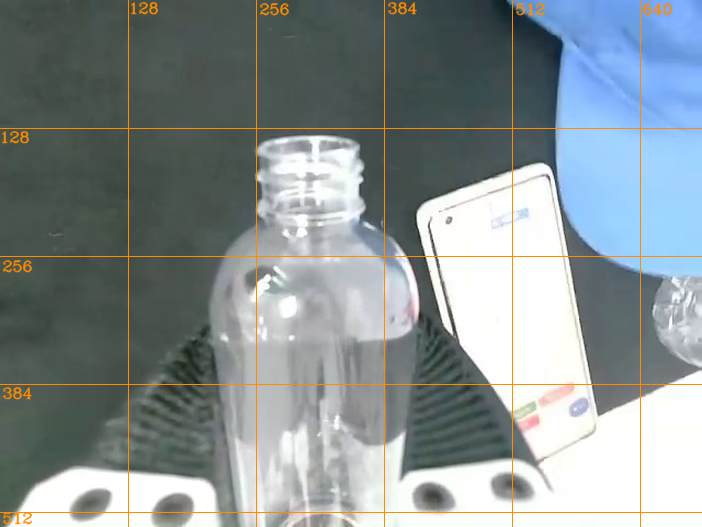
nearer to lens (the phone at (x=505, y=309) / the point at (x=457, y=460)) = The point at (x=457, y=460)
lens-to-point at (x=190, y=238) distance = 0.206 m
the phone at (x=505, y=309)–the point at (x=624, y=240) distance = 0.080 m
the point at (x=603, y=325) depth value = 0.278 m
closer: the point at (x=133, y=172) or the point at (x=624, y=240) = The point at (x=133, y=172)
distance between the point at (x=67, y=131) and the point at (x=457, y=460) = 0.180 m
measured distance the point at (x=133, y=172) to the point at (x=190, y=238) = 0.033 m
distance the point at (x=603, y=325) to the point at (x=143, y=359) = 0.239 m
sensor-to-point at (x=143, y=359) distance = 0.207 m
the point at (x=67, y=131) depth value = 0.188 m
